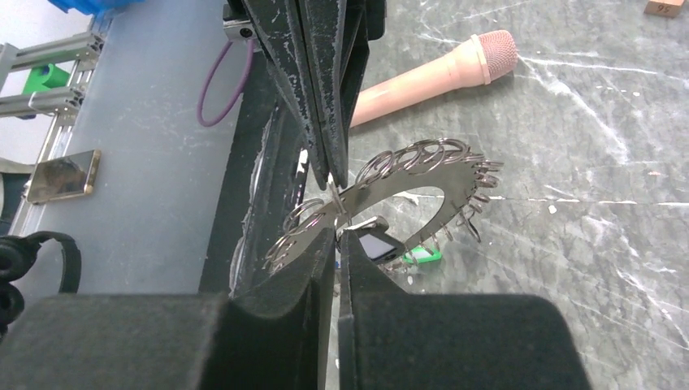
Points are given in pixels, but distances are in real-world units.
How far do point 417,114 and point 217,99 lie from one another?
0.976 feet

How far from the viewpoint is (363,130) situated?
1.333 ft

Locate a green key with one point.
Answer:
(425,256)

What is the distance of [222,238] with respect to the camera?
1.415ft

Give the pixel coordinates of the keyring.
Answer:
(423, 174)

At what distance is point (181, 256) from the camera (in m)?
0.450

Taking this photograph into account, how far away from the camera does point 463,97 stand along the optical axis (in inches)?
14.69

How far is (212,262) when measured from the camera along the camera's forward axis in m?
0.426

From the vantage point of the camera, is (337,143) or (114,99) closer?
(337,143)

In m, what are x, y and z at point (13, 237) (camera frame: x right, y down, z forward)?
(-0.520, 0.068, 0.537)

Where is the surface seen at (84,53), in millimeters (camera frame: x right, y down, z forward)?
(-516, -272, 677)

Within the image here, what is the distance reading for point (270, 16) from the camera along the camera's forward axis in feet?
0.391

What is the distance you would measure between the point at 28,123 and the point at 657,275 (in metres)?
1.117

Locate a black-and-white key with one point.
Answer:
(379, 244)

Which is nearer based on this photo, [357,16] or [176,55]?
[357,16]

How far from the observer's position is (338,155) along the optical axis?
13.5cm

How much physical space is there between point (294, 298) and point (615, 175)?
331 mm

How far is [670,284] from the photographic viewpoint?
266mm

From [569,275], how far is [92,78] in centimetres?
82.0

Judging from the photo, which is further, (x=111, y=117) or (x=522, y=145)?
(x=111, y=117)
